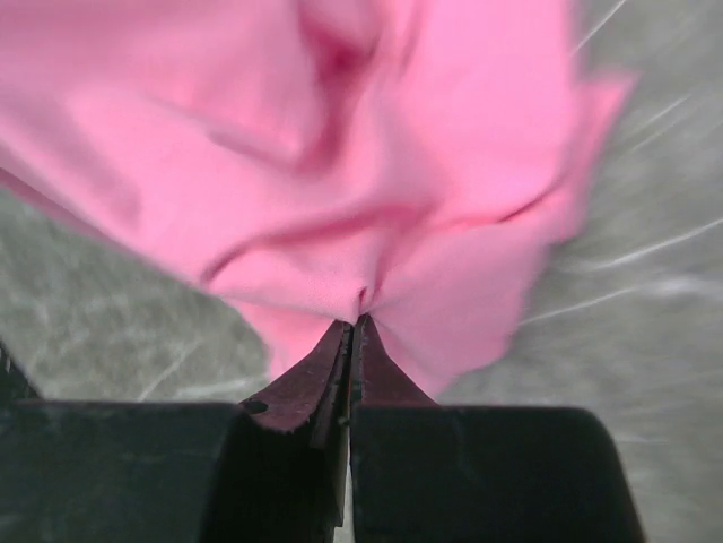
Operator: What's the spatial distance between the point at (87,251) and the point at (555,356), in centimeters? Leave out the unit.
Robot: 34.7
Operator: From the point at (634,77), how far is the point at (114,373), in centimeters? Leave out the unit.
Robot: 41.7
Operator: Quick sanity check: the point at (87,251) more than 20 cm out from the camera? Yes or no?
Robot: yes
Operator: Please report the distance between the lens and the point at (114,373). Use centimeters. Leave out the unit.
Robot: 34.5
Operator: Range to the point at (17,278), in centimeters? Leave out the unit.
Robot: 34.8
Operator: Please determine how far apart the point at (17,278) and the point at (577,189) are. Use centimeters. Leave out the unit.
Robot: 41.8
